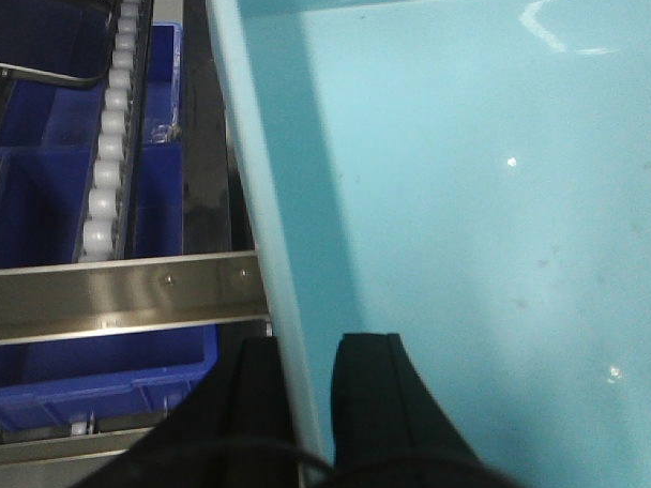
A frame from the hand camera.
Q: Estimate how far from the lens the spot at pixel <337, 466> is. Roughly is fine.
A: 8 cm
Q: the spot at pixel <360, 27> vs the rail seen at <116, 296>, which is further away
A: the rail seen at <116, 296>
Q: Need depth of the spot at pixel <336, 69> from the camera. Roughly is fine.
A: 22 cm
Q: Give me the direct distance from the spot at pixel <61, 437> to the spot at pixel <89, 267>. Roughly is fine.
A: 55 cm
